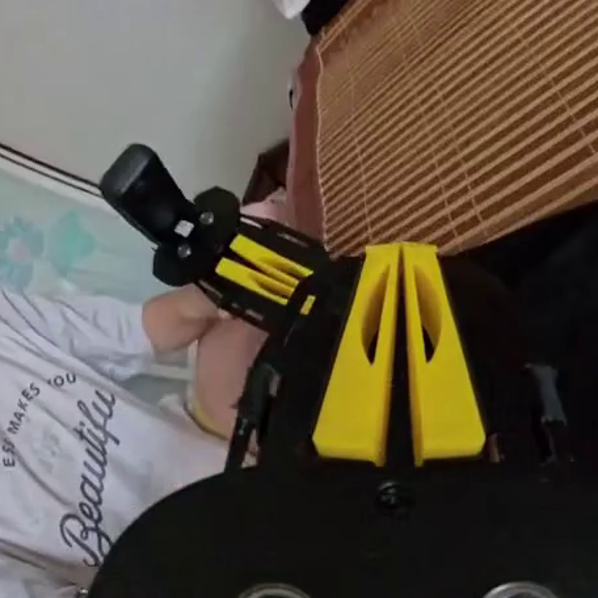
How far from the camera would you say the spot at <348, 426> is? about 6.8 centimetres
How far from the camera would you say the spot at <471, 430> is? about 6.1 centimetres
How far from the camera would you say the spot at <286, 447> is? about 6.7 centimetres
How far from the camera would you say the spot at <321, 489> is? about 5.5 centimetres
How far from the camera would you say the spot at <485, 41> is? about 25.0 centimetres
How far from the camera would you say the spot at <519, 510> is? about 4.4 centimetres
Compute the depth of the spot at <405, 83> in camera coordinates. about 33.8 centimetres
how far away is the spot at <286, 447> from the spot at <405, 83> about 38.9 centimetres
